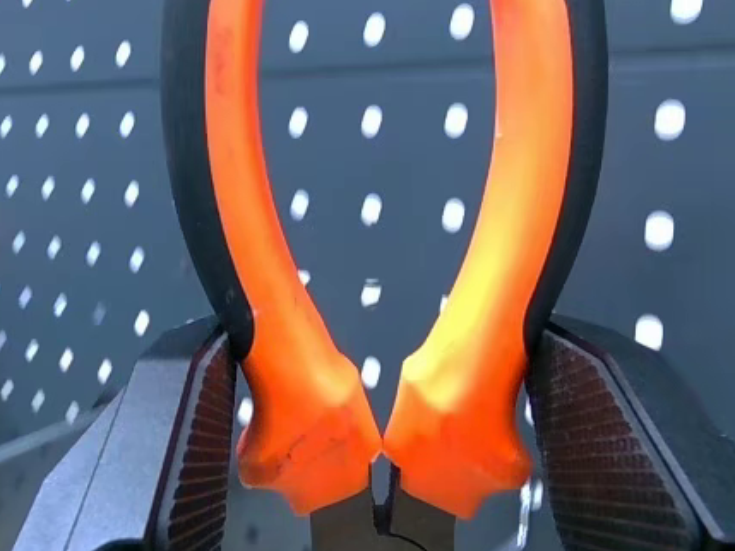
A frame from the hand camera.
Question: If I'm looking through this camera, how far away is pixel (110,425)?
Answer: It's about 68 millimetres away.

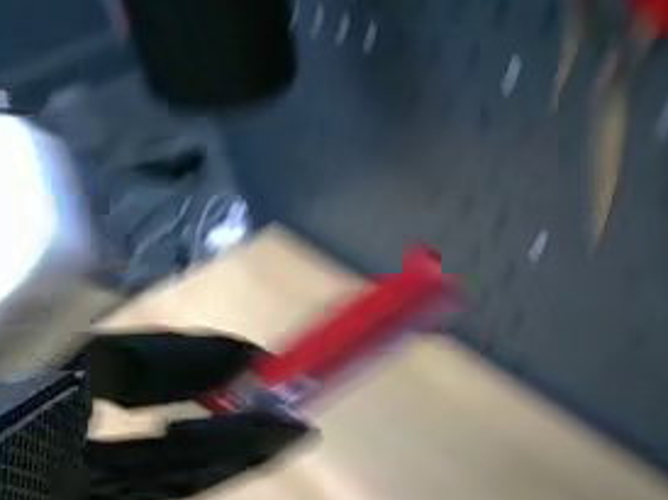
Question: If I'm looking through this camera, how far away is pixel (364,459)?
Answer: It's about 434 millimetres away.

